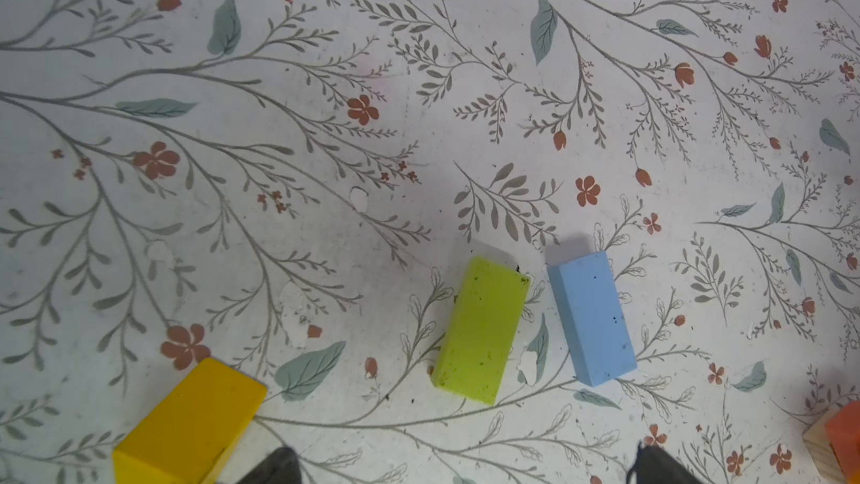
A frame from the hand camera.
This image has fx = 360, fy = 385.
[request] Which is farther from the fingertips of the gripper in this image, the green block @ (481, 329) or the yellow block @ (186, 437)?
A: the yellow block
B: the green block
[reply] A
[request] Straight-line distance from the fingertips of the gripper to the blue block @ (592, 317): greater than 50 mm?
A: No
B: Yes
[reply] B
